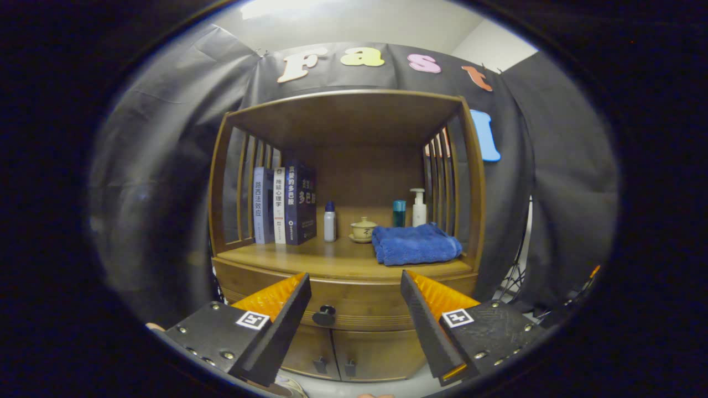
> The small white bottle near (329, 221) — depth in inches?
21.3 inches
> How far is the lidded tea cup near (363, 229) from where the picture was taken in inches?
20.2 inches
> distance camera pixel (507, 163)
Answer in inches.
25.1 inches
